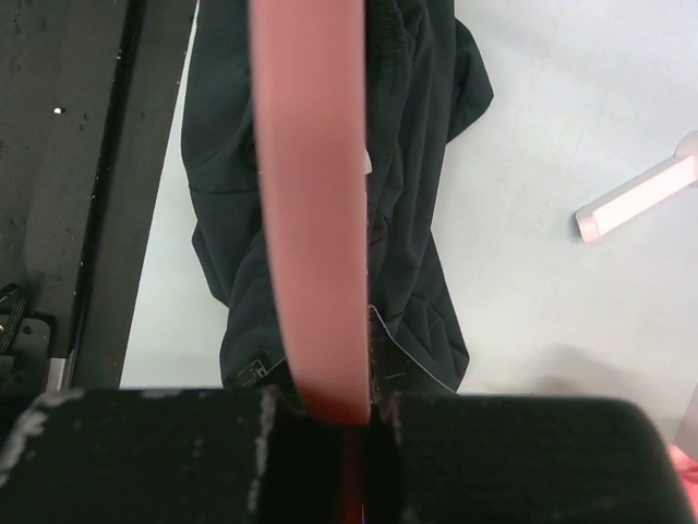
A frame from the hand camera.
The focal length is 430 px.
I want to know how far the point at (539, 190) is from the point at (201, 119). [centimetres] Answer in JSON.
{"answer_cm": 32.5}
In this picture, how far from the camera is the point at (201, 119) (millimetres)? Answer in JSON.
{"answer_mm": 292}
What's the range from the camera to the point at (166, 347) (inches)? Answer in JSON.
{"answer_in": 14.0}
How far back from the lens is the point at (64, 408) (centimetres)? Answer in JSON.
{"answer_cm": 3.4}
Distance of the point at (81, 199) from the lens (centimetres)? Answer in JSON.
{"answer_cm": 31.5}
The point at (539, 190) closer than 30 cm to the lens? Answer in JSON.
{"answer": false}
